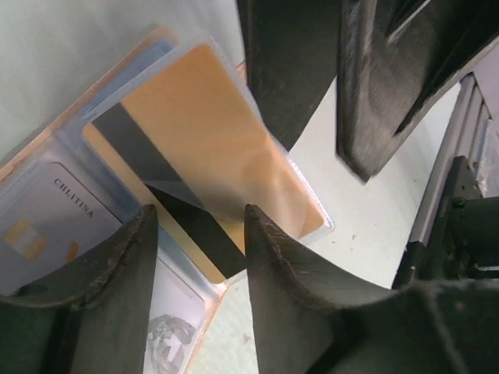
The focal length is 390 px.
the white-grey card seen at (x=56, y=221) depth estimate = 136 millimetres.
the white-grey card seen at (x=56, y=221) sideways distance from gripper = 50 millimetres left.
